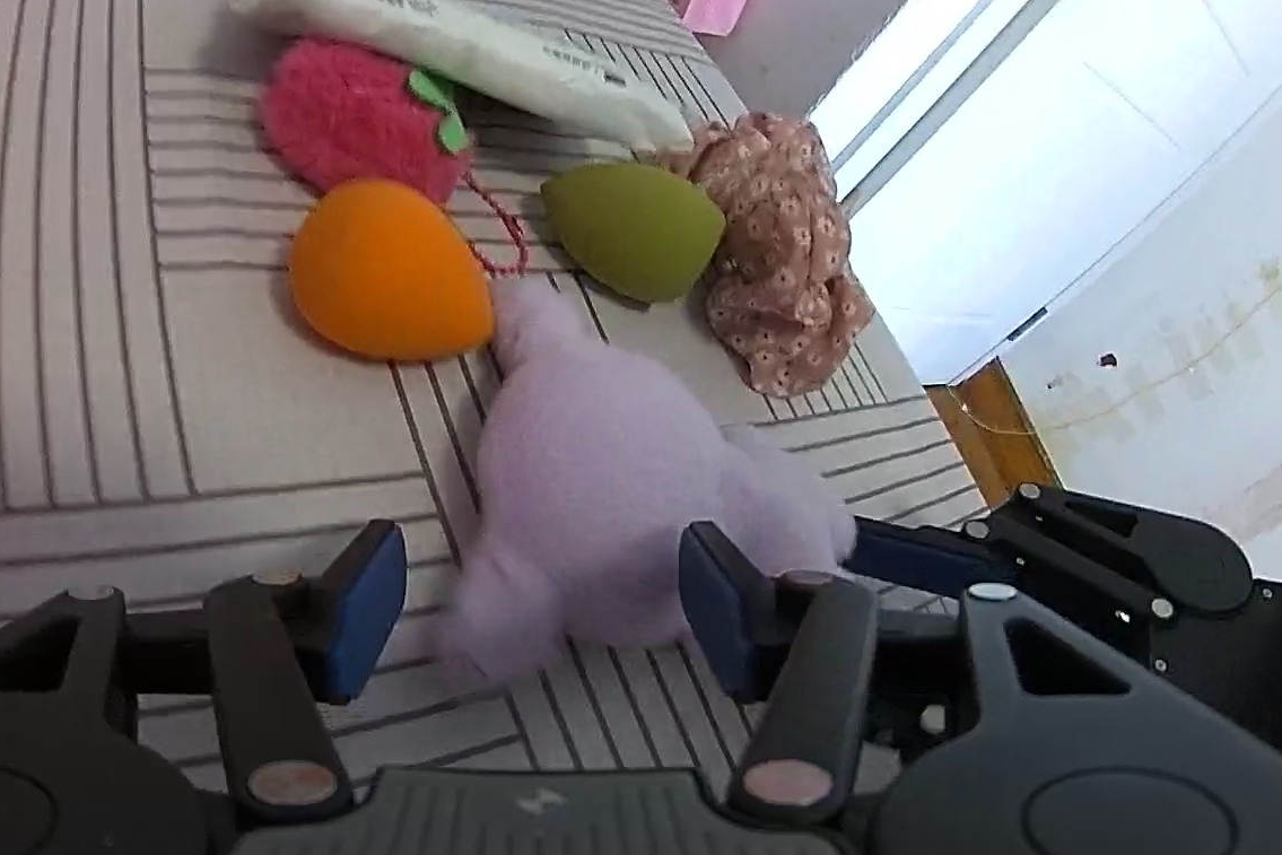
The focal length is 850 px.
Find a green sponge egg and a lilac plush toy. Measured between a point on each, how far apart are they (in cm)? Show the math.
Green sponge egg: at (631, 229), depth ≈ 23.4 cm
Lilac plush toy: at (609, 472), depth ≈ 16.0 cm
Gap across the image ≈ 5.8 cm
Depth gap = 23.4 - 16.0 = 7.4 cm
Distance = √(gap across the image² + depth gap²) = √(5.8² + 7.4²) = 9.4 cm
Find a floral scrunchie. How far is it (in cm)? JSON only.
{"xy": [778, 258], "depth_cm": 23.9}
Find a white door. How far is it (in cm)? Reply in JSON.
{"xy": [1128, 20], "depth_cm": 71.0}
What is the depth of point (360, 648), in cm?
10.6
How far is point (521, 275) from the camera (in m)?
0.24
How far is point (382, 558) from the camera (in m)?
0.13
